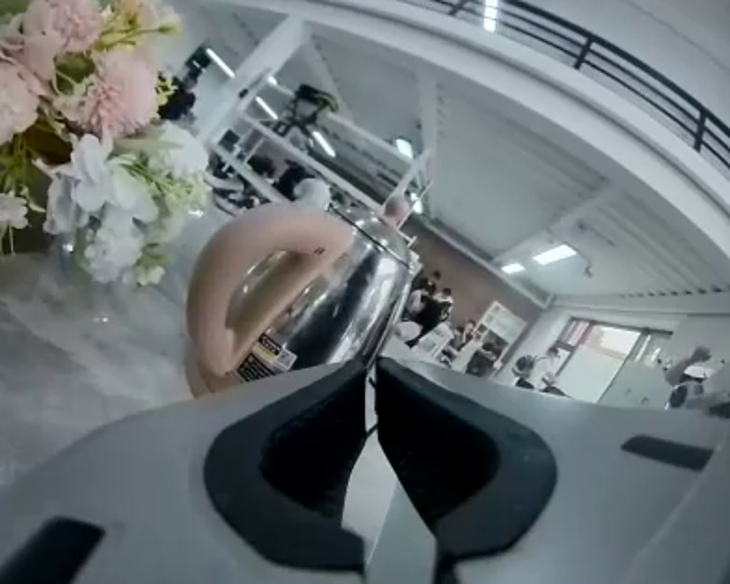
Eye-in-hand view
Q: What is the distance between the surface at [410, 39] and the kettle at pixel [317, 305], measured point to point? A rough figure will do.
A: approximately 2.6m
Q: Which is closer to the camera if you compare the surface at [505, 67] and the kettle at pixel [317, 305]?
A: the kettle at pixel [317, 305]
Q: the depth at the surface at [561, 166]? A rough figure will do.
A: approximately 2.3m
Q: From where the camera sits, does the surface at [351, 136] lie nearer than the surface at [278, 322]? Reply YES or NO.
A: NO
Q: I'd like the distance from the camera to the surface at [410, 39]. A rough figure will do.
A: approximately 1.7m
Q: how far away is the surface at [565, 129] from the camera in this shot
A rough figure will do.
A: approximately 1.5m
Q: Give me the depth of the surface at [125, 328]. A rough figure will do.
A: approximately 0.2m
